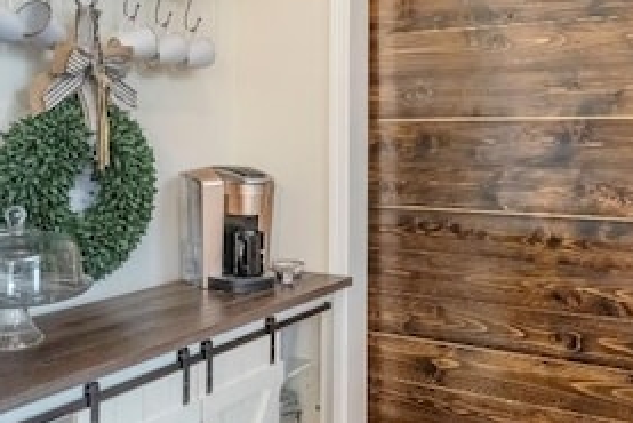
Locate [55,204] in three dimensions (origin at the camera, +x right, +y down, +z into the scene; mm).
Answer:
(-615, -22, 1679)

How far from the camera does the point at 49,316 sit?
68.7 inches

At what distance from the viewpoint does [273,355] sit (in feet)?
6.27

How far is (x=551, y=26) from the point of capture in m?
1.97

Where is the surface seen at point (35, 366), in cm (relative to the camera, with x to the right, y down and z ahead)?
(-52, 28, 135)

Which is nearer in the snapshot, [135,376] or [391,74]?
[135,376]

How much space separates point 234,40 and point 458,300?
3.67 ft

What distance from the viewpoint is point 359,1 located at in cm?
218

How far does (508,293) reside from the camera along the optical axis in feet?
6.96

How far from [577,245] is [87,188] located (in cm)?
134

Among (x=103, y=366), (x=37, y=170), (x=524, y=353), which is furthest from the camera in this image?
(x=524, y=353)

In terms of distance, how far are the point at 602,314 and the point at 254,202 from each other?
1.02 meters

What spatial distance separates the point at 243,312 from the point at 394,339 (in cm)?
72

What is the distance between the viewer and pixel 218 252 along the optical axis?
205 centimetres

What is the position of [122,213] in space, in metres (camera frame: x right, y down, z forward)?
(-0.50, 0.00, 1.83)

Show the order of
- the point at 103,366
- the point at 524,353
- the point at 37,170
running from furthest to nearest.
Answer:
1. the point at 524,353
2. the point at 37,170
3. the point at 103,366

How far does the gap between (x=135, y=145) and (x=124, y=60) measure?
222 millimetres

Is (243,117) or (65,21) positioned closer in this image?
(65,21)

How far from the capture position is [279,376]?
1.93 m

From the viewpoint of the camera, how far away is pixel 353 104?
2.18m

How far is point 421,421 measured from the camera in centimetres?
231

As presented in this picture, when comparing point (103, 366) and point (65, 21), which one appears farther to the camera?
point (65, 21)

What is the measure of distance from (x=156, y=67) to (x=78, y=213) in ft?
1.70
